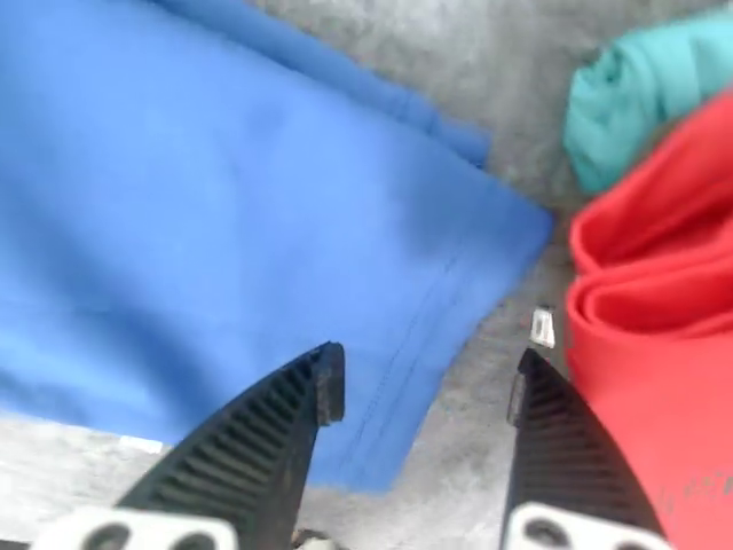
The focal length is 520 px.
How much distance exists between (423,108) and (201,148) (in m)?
0.069

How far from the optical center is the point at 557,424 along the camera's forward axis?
0.327 ft

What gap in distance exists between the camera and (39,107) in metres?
0.157

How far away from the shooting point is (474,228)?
172mm

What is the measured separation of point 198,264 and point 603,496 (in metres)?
0.146

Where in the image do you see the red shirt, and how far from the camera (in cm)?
(653, 345), 8.9 cm

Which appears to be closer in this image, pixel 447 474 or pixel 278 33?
pixel 278 33

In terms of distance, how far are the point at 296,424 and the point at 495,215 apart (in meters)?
0.099

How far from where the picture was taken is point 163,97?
15.5 cm

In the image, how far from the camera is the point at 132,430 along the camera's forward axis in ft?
0.736

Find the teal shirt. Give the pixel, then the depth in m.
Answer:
[641,93], 0.126 m

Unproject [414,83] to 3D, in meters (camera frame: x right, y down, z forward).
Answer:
(0.015, -0.054, 0.150)

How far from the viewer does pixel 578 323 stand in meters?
0.094

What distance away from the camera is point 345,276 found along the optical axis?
18.5cm

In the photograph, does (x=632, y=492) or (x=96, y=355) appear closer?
(x=632, y=492)

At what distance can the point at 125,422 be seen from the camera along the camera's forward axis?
0.727 feet

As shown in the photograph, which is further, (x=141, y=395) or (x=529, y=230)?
(x=141, y=395)

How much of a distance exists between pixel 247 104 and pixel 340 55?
0.031 m

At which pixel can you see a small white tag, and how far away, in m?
(544, 328), 0.189 m

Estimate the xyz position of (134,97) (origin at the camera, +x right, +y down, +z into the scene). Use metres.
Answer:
(-0.067, -0.051, 0.155)
